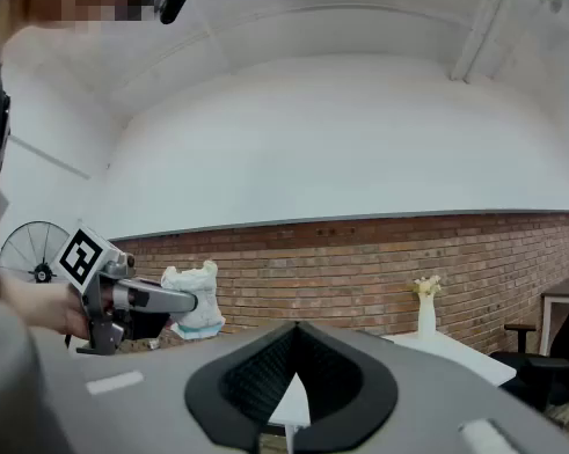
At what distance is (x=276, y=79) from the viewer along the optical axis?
1.228 metres

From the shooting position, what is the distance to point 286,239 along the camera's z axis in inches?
42.22

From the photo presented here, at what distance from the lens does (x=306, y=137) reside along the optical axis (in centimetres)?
103.5

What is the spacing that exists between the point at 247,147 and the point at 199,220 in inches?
22.21

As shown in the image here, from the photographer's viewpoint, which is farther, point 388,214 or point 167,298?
point 388,214

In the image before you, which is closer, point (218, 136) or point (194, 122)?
point (218, 136)

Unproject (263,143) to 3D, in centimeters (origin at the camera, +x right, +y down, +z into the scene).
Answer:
(-13.9, -54.6, 108.7)

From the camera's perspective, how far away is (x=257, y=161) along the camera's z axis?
106.4 cm

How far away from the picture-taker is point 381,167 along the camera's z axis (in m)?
0.895

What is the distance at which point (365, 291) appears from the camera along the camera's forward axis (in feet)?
2.900

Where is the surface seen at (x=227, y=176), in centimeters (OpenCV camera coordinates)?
(-36.5, -32.5, 109.1)

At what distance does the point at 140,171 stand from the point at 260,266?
1.431 m

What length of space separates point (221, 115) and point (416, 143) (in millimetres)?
1409

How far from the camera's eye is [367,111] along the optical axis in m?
1.004

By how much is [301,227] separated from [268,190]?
30.0 centimetres

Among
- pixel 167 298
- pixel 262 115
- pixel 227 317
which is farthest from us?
pixel 262 115

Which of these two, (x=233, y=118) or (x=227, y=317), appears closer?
(x=227, y=317)

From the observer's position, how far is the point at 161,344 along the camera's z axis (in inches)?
42.63

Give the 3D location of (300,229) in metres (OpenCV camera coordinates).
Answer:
(0.099, 0.017, 1.066)

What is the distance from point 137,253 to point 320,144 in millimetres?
1798

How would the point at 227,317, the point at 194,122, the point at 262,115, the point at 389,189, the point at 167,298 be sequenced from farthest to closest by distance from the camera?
the point at 194,122 > the point at 262,115 > the point at 227,317 > the point at 389,189 > the point at 167,298

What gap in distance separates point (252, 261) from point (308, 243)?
0.375 metres

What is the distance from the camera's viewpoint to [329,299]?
921 mm
